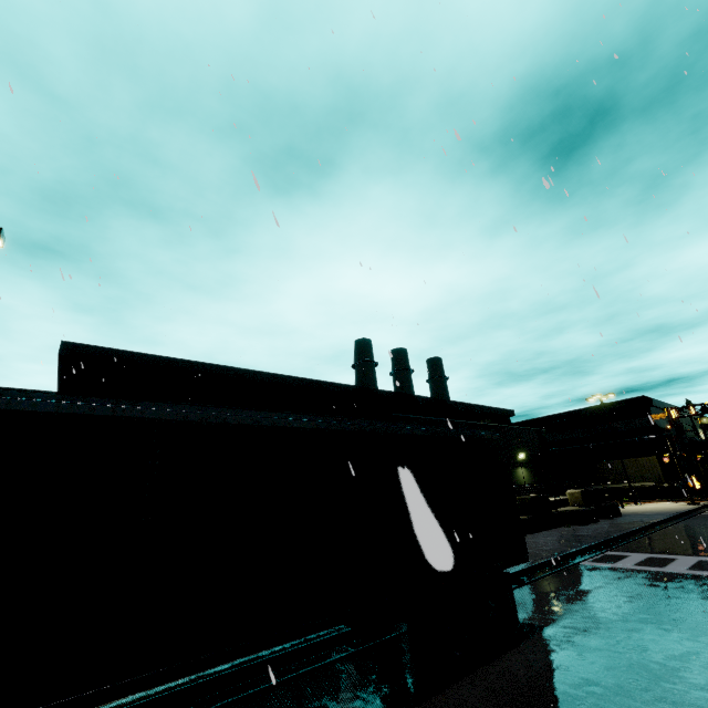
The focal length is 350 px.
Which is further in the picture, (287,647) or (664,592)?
(664,592)

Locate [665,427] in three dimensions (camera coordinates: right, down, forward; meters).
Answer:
(37.77, 8.92, 42.94)

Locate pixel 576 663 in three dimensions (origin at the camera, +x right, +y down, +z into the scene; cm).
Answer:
(366, 508, 582)

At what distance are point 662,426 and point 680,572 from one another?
41.6 meters

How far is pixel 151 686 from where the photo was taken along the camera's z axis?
3.47m

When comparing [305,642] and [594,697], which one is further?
[305,642]

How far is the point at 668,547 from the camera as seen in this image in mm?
14273

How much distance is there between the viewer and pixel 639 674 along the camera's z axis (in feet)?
17.6

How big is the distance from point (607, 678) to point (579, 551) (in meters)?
10.1

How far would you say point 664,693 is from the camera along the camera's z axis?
4.85m

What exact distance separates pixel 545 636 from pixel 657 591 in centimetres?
458

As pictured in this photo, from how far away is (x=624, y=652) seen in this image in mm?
6062

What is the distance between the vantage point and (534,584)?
34.3ft

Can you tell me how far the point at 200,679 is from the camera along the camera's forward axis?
5.59 m

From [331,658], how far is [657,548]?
1496cm

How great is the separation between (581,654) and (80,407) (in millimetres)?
8587

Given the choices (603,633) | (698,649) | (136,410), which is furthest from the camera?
(603,633)

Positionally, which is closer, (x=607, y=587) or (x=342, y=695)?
(x=342, y=695)

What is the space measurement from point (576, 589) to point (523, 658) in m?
5.00

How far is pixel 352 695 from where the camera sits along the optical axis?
538 cm

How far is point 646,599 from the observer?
8547 mm

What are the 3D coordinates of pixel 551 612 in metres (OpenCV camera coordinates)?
(4.55, 5.95, 8.16)

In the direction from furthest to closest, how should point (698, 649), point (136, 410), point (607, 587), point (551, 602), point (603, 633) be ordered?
point (607, 587)
point (551, 602)
point (603, 633)
point (698, 649)
point (136, 410)
